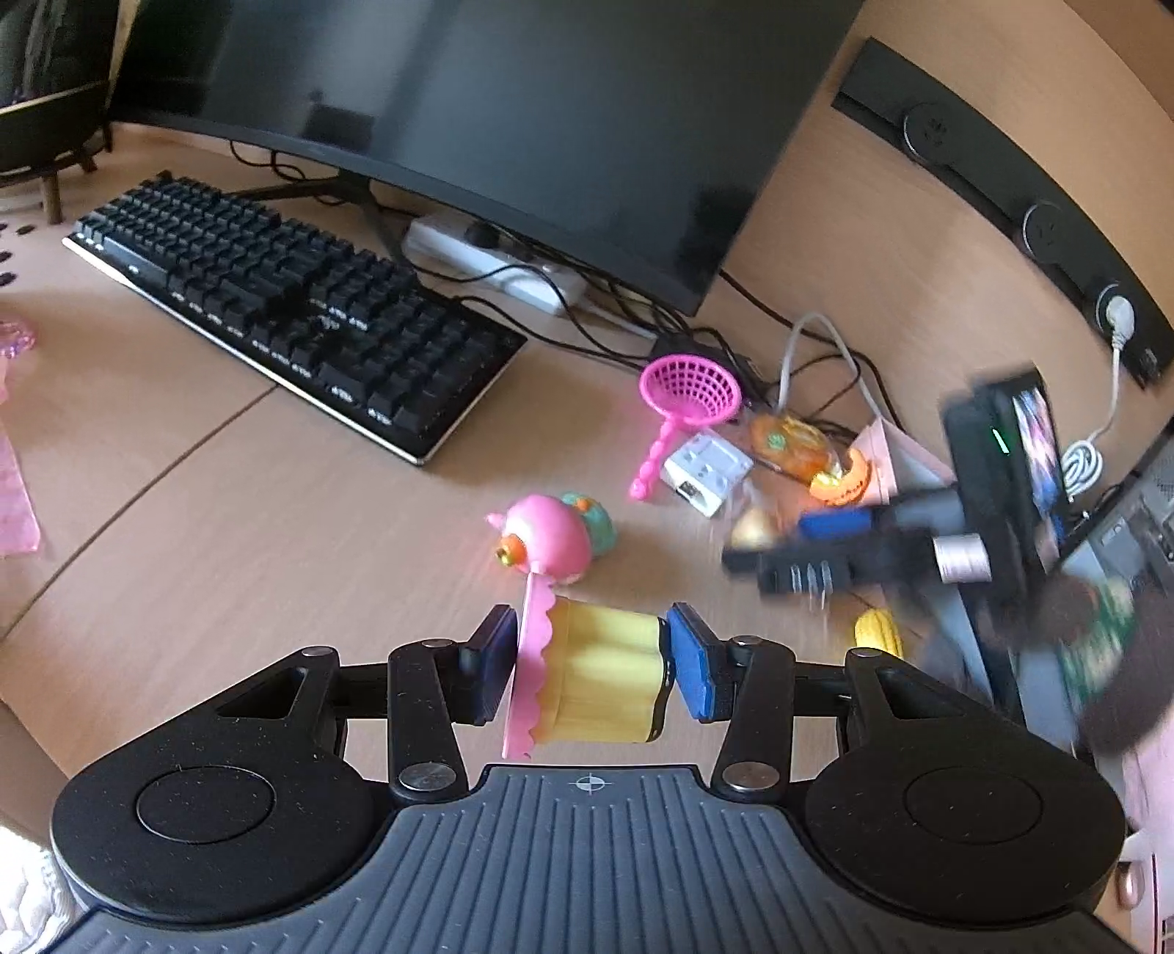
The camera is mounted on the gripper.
If this photo were flipped upside down, would the monitor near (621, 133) appear above the white plug block near (706, 468)?

no

Cutting away the image from the bottom up, is the monitor gone before the white plug block near (706, 468)?

no

